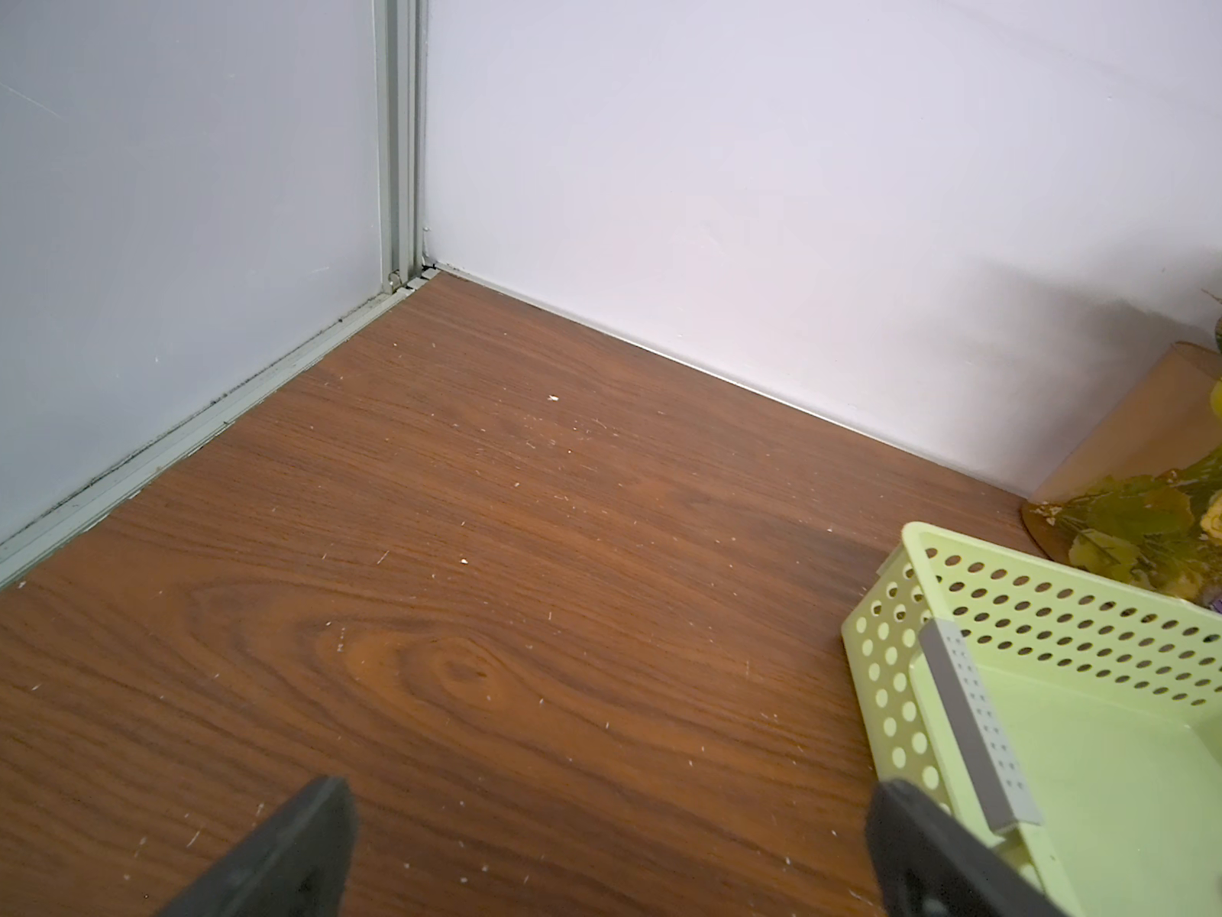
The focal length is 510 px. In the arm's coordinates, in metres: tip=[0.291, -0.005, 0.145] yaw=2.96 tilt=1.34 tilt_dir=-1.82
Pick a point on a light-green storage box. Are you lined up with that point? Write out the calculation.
Light-green storage box: at (903, 675)
Going straight down, the gripper lands: below the image
Gap right in the image ≈ 0.172 m
Gap up in the image ≈ 0.098 m
Image right, in the arm's axes = (cos(yaw), sin(yaw)) = (cos(2.96), sin(2.96)) = (-0.984, 0.181)
Image up, in the arm's axes = (-sin(yaw), cos(yaw)) = (-0.181, -0.984)
Move = gap right × image right + gap up × image up = 0.172 × (-0.984, 0.181) + 0.098 × (-0.181, -0.984) = (-0.187, -0.065) m
Target = tip + move = (0.291, -0.005) + (-0.187, -0.065) = (0.104, -0.070) m
Distance to move = √((-0.187)² + (-0.065)²) = 0.198 m
Lined up (within 0.02 m)? 0.198 ≥ 0.02, so no
